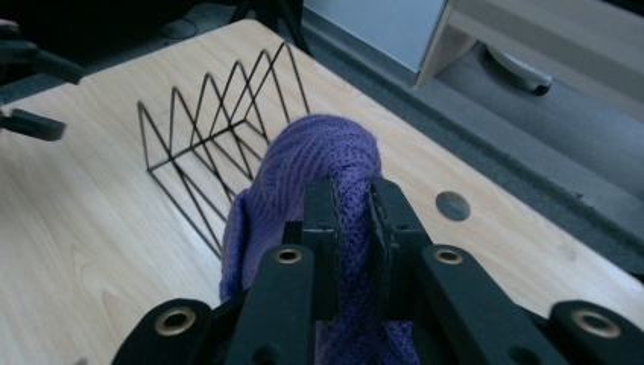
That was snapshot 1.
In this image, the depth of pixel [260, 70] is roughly 1.9 ft.
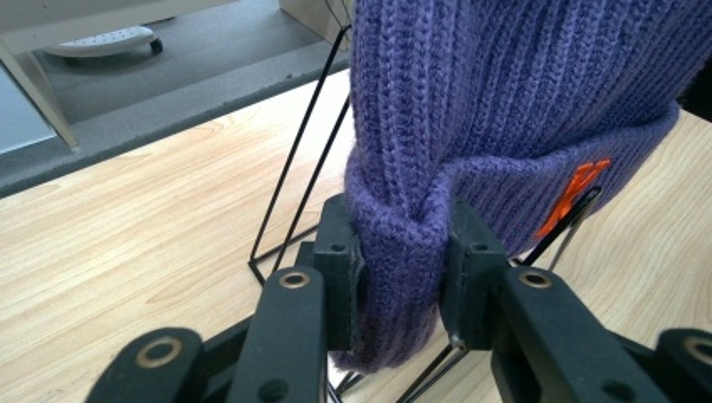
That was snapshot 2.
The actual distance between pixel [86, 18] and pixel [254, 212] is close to 3.7 ft.
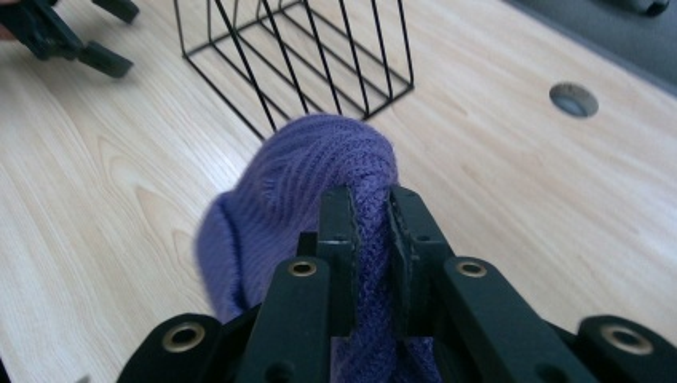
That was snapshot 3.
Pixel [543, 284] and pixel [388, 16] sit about 1.1 ft from each other.
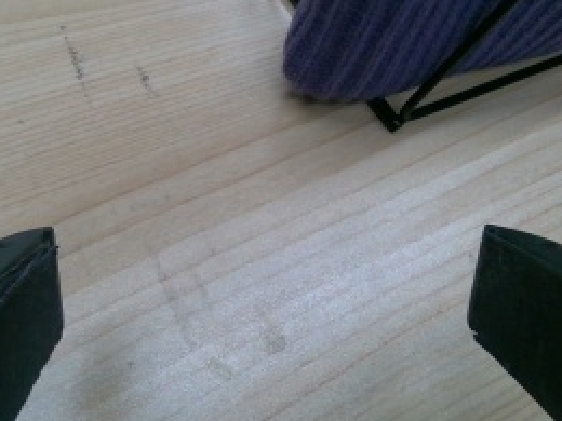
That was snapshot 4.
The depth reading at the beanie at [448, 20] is 0.5 ft.
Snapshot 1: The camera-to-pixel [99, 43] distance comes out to 4.5 ft.
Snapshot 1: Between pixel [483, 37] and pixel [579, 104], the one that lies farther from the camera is pixel [579, 104].
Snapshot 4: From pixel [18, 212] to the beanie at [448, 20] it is 0.5 ft.
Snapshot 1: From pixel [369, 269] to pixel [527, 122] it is 5.7 ft.
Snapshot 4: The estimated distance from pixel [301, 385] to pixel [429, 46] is 0.4 ft.
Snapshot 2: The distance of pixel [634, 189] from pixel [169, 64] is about 5.6 ft.
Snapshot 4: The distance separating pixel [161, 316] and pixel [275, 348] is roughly 0.1 ft.
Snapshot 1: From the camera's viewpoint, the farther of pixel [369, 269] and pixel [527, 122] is pixel [527, 122].
